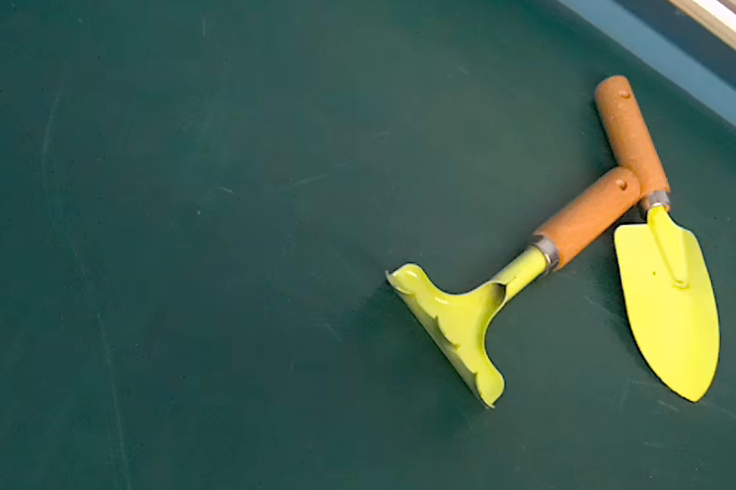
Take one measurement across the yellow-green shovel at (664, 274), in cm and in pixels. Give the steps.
Real size ≈ 17.2 cm
Edge pixels: (629, 85), (688, 399)
Size in the image = √((688 − 629)² + (399 − 85)²) = 319 px
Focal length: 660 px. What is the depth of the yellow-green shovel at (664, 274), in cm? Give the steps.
Distance from the camera = focal length × real size ÷ size in the image = 660 × 17.2 ÷ 319 = 35.6 cm
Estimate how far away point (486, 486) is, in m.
0.28
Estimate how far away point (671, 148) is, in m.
0.42
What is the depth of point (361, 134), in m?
0.32
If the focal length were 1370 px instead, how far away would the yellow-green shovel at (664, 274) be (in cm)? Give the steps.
Distance from the camera = focal length × real size ÷ size in the image = 1370 × 17.2 ÷ 319 = 73.9 cm
